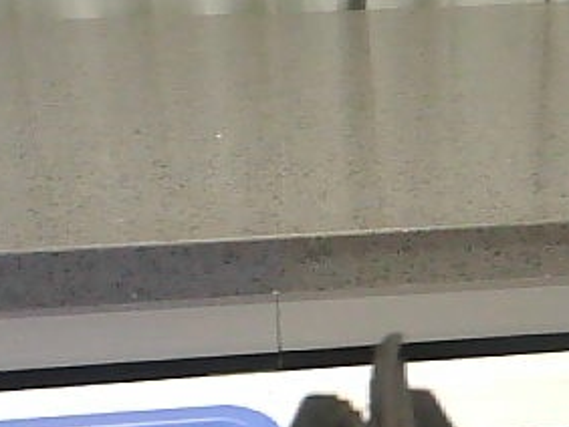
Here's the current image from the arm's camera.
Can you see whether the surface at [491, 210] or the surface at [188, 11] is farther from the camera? surface at [188, 11]
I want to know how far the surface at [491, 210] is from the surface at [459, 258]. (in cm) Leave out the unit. 4.0
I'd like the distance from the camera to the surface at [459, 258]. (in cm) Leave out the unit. 61.2
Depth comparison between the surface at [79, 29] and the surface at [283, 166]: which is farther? surface at [79, 29]
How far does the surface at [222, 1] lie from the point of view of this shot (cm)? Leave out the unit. 121.5
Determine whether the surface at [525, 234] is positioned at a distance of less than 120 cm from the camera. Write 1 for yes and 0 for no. 1
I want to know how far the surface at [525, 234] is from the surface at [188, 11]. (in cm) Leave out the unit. 72.4
